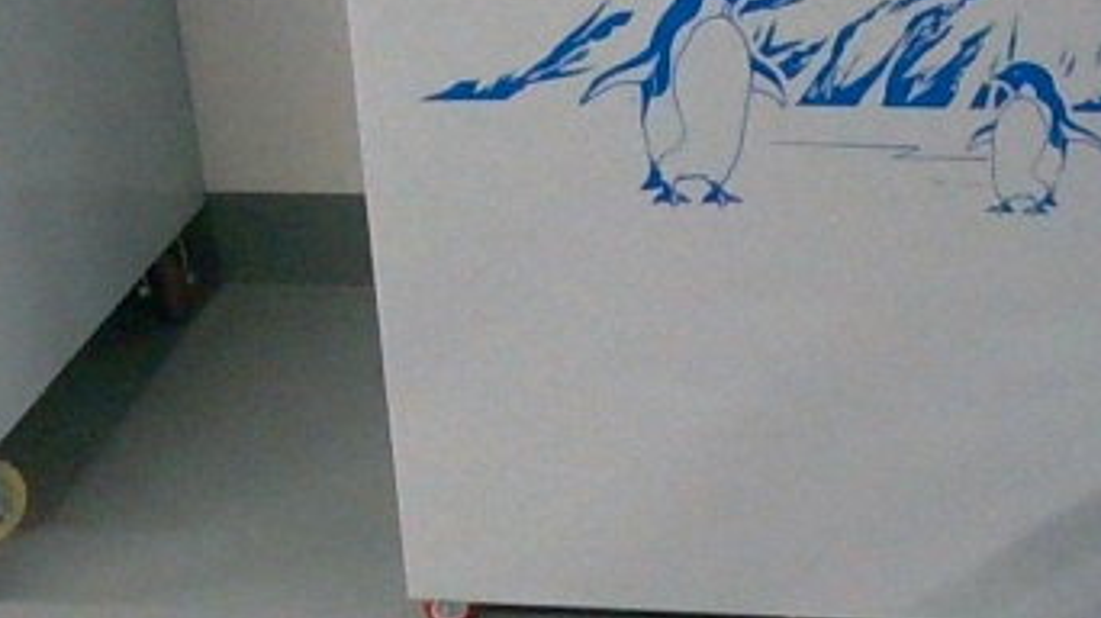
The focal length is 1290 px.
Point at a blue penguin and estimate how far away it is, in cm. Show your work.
Pixel: (1031, 130)
Edges: (979, 91), (1054, 183)
Size in pixels = √((1054 - 979)² + (183 - 91)²) = 119 px
Actual size ≈ 6.2 cm
Distance = focal length · actual size / size in pixels = 1290 · 6.2 / 119 = 67.2 cm
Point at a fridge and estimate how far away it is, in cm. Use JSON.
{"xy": [857, 49], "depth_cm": 62.3}
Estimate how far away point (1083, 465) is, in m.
0.739
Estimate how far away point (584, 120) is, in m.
0.656
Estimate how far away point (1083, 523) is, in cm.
75.7
